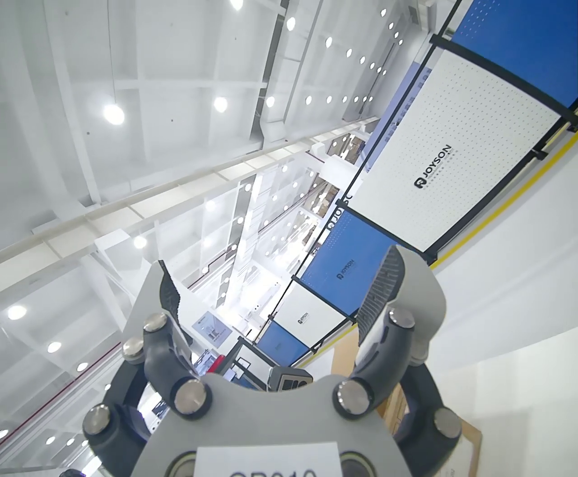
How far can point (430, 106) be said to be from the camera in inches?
64.76

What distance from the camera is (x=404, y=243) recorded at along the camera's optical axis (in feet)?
7.54

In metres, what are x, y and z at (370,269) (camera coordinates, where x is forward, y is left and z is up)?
(2.669, -1.100, -0.367)

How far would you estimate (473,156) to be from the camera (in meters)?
1.66

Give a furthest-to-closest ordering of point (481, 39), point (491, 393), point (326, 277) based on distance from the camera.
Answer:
point (326, 277)
point (481, 39)
point (491, 393)

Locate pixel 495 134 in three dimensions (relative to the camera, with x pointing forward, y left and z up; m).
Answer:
(1.517, -1.636, 0.809)

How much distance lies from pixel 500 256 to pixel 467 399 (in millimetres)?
1480

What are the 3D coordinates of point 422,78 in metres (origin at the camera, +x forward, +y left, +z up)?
(1.601, -1.122, 1.281)

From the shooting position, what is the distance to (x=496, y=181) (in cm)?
165.4

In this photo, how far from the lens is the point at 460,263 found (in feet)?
5.76

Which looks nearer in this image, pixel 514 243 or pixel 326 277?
pixel 514 243

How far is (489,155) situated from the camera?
160.0cm

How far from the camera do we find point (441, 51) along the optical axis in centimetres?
144.0

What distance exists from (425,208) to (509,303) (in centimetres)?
114.8

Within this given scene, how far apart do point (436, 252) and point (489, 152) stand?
101.9cm

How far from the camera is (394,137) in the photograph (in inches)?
74.39

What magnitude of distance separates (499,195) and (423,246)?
780 mm

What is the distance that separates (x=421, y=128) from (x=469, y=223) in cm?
99.0

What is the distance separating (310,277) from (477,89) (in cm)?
261.7

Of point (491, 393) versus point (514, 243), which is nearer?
point (491, 393)

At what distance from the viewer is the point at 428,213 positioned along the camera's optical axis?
2055 mm

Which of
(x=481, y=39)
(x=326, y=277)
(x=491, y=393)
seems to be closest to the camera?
(x=491, y=393)
